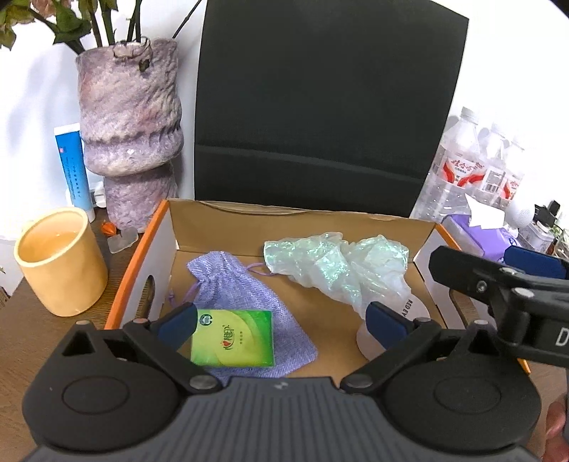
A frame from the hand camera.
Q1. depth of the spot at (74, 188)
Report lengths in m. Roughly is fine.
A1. 0.28 m.

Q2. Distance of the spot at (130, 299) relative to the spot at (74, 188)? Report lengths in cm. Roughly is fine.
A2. 24 cm.

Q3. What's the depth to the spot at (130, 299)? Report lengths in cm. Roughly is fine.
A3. 17 cm.

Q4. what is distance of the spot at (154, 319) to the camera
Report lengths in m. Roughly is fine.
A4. 0.21 m.

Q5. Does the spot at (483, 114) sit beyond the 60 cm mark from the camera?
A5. No.

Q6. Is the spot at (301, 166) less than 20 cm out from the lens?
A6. No.

